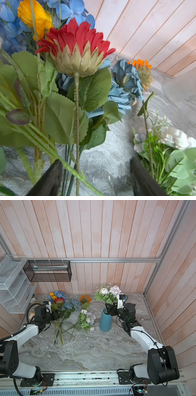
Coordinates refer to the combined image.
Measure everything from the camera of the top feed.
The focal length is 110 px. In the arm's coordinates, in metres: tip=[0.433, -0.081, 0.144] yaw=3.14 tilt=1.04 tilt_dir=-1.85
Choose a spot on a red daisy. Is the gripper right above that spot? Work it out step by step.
Red daisy: pixel (75, 47)
Going straight down, the gripper lands at: (72, 165)
Error right in the picture ≈ -0.030 m (as if seen from straight overhead; perspective puts the point's pixel right of the landing spot)
Error up in the picture ≈ 0.107 m
Picture right, in the arm's axes = (cos(yaw), sin(yaw)) = (cos(3.14), sin(3.14)) = (-1.000, 0.002)
Picture up, in the arm's axes = (-sin(yaw), cos(yaw)) = (-0.002, -1.000)
Move = error right × picture right + error up × picture up = -0.030 × (-1.000, 0.002) + 0.107 × (-0.002, -1.000) = (0.030, -0.107) m
New position = tip + move = (0.433, -0.081) + (0.030, -0.107) = (0.463, -0.188) m
Length of the move = √(0.030² + (-0.107)²) = 0.111 m
Lined up (within 0.02 m)? 0.111 ≥ 0.02, so no
